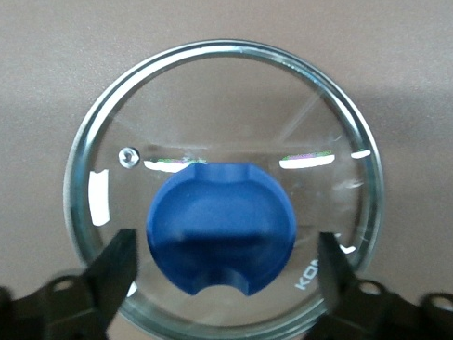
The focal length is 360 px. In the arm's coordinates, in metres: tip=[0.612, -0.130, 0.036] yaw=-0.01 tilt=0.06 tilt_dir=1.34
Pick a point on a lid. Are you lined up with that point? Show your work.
Lid: at (223, 147)
Going straight down, the gripper lands at: (227, 257)
Gap right in the image ≈ -0.003 m
Gap up in the image ≈ 0.047 m
Image right, in the arm's axes = (cos(yaw), sin(yaw)) = (cos(-0.01), sin(-0.01)) = (1.000, -0.010)
Image up, in the arm's axes = (-sin(yaw), cos(yaw)) = (0.010, 1.000)
Move = gap right × image right + gap up × image up = -0.003 × (1.000, -0.010) + 0.047 × (0.010, 1.000) = (-0.003, 0.047) m
New position = tip + move = (0.612, -0.130) + (-0.003, 0.047) = (0.609, -0.083) m
Distance to move = √((-0.003)² + 0.047²) = 0.047 m
Lined up (within 0.02 m)? 0.047 ≥ 0.02, so no
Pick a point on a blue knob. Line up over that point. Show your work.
Blue knob: at (221, 224)
Going straight down, the gripper lands at: (227, 257)
Gap right in the image ≈ -0.001 m
Gap up in the image ≈ 0.021 m
Image right, in the arm's axes = (cos(yaw), sin(yaw)) = (cos(-0.01), sin(-0.01)) = (1.000, -0.010)
Image up, in the arm's axes = (-sin(yaw), cos(yaw)) = (0.010, 1.000)
Move = gap right × image right + gap up × image up = -0.001 × (1.000, -0.010) + 0.021 × (0.010, 1.000) = (-0.001, 0.021) m
New position = tip + move = (0.612, -0.130) + (-0.001, 0.021) = (0.611, -0.109) m
Distance to move = √((-0.001)² + 0.021²) = 0.021 m
Lined up before the move (within 0.02 m)? 0.021 ≥ 0.02, so no
